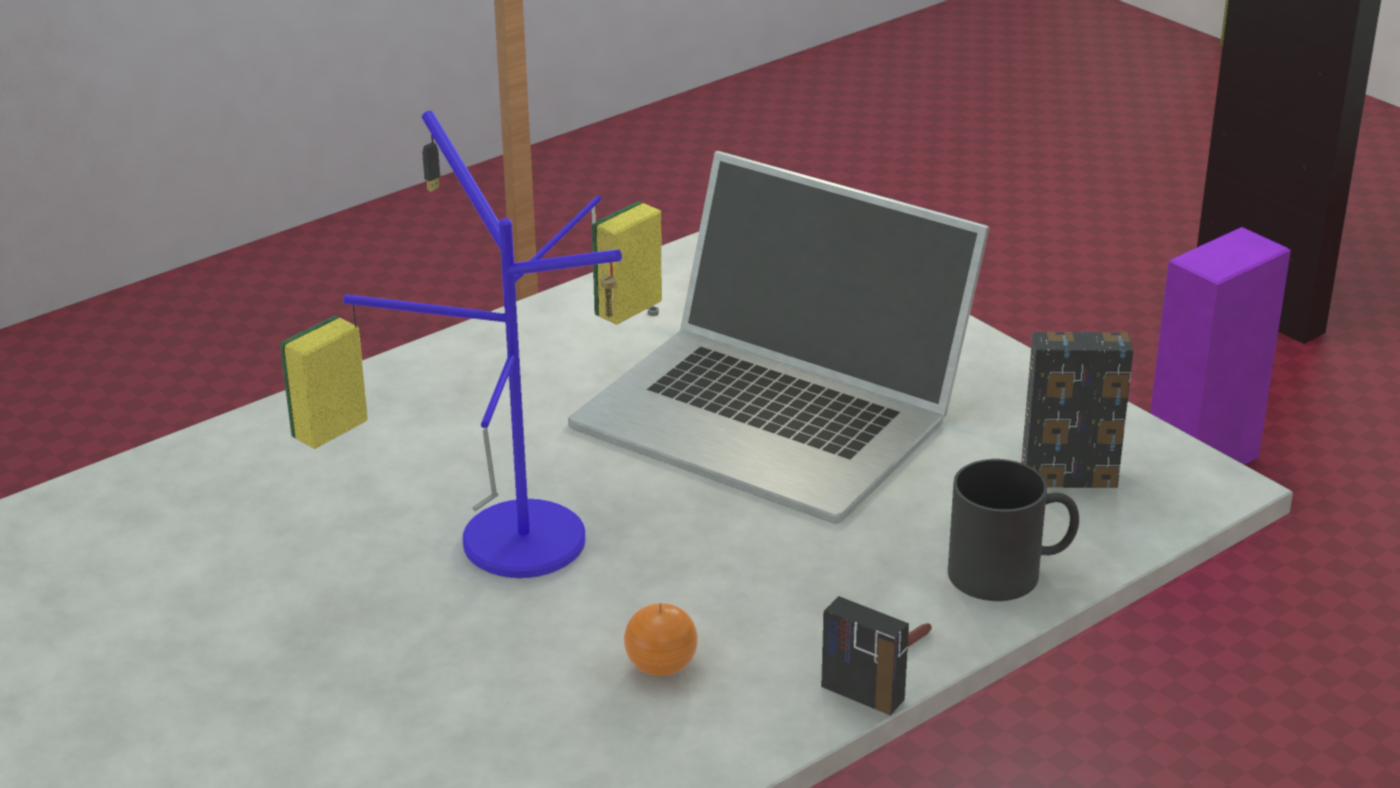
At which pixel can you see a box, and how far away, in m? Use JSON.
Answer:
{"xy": [1077, 407], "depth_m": 2.284}

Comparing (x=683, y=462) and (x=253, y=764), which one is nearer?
(x=253, y=764)

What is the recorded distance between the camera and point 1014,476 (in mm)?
2194

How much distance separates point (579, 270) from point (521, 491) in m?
2.414

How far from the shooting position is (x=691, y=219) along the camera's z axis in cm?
479.6

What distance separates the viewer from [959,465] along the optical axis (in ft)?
7.794

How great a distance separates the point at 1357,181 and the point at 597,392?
115.53 inches

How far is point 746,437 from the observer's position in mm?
2403

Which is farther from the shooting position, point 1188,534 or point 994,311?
point 994,311

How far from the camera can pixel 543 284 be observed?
455.6 cm

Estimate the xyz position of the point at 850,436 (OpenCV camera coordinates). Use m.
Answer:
(0.163, 0.046, 2.401)

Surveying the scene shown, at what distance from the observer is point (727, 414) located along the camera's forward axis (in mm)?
2440

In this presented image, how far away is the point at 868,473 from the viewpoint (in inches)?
92.22

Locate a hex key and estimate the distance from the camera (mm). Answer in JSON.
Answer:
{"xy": [490, 471], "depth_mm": 2056}

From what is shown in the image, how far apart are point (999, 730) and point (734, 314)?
1.094 meters

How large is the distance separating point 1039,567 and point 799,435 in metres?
0.337

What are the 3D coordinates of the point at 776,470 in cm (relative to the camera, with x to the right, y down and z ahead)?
(8.1, 8.1, 234.8)

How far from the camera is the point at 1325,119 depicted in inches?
161.46

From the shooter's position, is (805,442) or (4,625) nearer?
(4,625)
